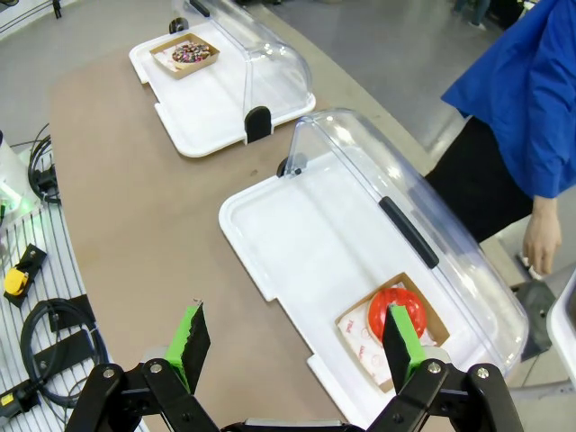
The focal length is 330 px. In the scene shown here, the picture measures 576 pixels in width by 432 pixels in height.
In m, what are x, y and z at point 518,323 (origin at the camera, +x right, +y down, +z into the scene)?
(0.276, 0.121, 0.309)

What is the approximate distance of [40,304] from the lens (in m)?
0.543

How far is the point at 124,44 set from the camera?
2.064 m

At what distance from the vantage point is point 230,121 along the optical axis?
2.063ft

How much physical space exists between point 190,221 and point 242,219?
0.292ft

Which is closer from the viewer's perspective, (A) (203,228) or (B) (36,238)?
(A) (203,228)

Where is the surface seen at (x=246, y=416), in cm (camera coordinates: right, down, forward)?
(-5.9, 27.0, 39.9)

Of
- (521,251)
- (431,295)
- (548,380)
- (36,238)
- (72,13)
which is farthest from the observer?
(72,13)

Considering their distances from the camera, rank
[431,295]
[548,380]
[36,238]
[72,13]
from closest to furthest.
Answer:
1. [431,295]
2. [36,238]
3. [548,380]
4. [72,13]

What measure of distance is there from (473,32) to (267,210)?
387.1 centimetres

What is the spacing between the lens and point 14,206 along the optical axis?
2.062ft

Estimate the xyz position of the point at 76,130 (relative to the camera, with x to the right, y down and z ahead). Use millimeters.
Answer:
(-472, -207, 602)

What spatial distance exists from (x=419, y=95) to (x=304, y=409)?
2.287 meters

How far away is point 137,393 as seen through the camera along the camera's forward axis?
88mm

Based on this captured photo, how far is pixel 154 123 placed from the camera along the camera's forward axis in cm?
62.2

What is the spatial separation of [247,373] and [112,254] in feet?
0.955

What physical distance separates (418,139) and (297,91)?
1548mm

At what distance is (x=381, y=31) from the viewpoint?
2511 millimetres

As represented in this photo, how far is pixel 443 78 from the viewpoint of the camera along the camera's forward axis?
2.281 meters

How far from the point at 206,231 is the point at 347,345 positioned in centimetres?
28.5

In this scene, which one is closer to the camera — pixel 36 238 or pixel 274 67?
pixel 274 67

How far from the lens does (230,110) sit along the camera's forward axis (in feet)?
2.118

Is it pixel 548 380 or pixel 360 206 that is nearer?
pixel 360 206
